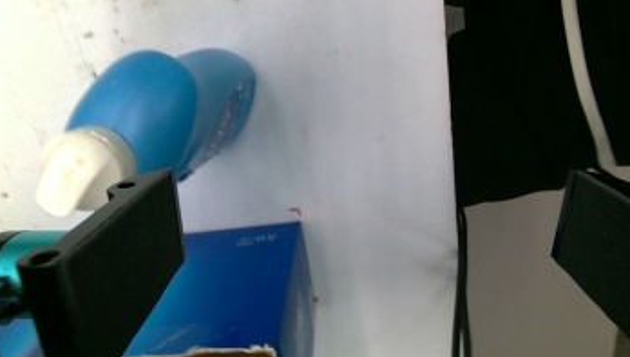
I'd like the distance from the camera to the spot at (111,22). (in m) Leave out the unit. 0.324
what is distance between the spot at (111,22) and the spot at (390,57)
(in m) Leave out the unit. 0.231
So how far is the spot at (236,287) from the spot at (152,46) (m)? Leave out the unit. 0.208
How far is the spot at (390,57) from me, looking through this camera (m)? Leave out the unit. 0.320
